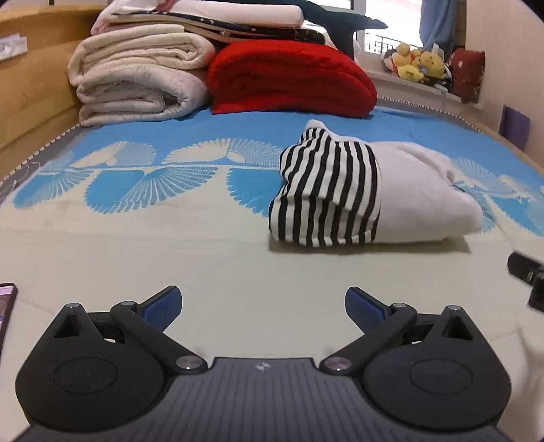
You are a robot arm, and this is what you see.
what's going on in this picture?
a black two-part gripper is held over a bed with a cream and blue bedspread, with pillows, a bundled striped cloth and folded blankets on it.
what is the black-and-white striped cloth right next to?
it's bunched up against a white pillow.
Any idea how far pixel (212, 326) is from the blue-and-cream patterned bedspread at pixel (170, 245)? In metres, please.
0.132
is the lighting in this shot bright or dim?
it's bright, with daylight coming in from the window at the back.
